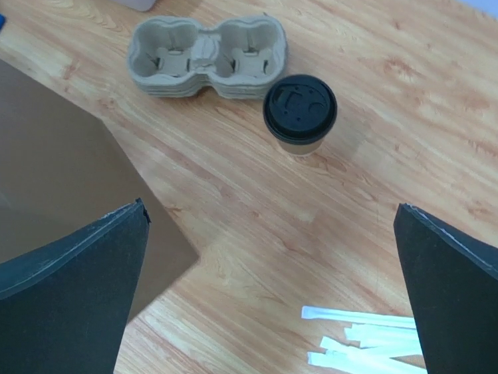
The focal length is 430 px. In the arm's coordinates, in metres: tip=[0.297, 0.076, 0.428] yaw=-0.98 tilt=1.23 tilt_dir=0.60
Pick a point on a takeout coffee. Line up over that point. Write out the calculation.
Takeout coffee: at (300, 113)
Going straight down, the gripper lands at: (282, 289)
Error right in the image ≈ 0.025 m
Error up in the image ≈ 0.190 m
Image right, in the arm's axes = (cos(yaw), sin(yaw)) = (cos(-0.98), sin(-0.98)) = (0.557, -0.830)
Image up, in the arm's axes = (-sin(yaw), cos(yaw)) = (0.830, 0.557)
Move = error right · image right + error up · image up = 0.025 · (0.557, -0.830) + 0.190 · (0.830, 0.557) = (0.172, 0.085) m
New position = tip + move = (0.297, 0.076) + (0.172, 0.085) = (0.469, 0.161) m
Distance to move = √(0.172² + 0.085²) = 0.192 m
Lined up before the move (within 0.02 m)? 0.192 ≥ 0.02, so no
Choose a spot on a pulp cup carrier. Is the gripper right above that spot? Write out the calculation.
Pulp cup carrier: at (209, 57)
Going straight down, the gripper lands at: (282, 289)
Error right in the image ≈ -0.089 m
Error up in the image ≈ 0.285 m
Image right, in the arm's axes = (cos(yaw), sin(yaw)) = (cos(-0.98), sin(-0.98)) = (0.557, -0.830)
Image up, in the arm's axes = (-sin(yaw), cos(yaw)) = (0.830, 0.557)
Move = error right · image right + error up · image up = -0.089 · (0.557, -0.830) + 0.285 · (0.830, 0.557) = (0.187, 0.233) m
New position = tip + move = (0.297, 0.076) + (0.187, 0.233) = (0.484, 0.309) m
Distance to move = √(0.187² + 0.233²) = 0.299 m
Lined up (within 0.02 m)? 0.299 ≥ 0.02, so no
